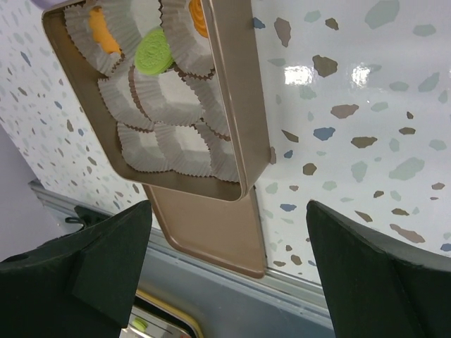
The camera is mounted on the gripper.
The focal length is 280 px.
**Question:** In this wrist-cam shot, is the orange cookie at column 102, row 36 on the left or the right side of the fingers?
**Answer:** Left.

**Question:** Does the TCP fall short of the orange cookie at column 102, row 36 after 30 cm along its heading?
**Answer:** No.

